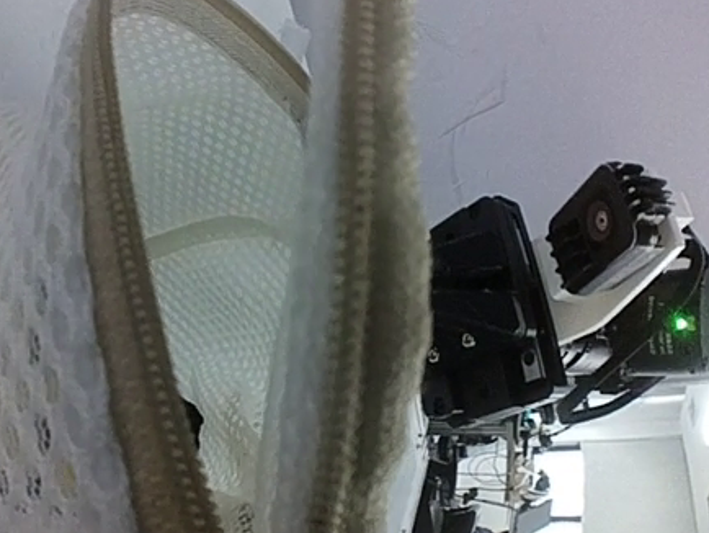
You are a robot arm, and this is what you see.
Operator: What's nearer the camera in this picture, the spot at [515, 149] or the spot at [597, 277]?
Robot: spot at [597, 277]
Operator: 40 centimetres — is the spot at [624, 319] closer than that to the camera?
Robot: Yes
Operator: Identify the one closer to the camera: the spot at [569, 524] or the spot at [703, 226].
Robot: spot at [703, 226]
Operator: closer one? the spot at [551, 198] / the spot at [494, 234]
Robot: spot at [494, 234]
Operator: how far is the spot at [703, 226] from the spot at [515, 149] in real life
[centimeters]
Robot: 29.3
